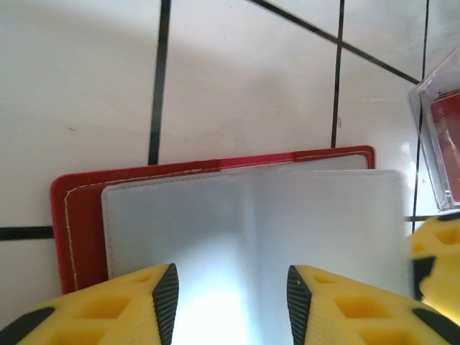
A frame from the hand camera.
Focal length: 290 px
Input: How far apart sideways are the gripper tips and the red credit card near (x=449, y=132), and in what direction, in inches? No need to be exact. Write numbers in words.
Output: six inches right
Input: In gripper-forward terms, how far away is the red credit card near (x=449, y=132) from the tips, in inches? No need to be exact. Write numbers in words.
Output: five inches
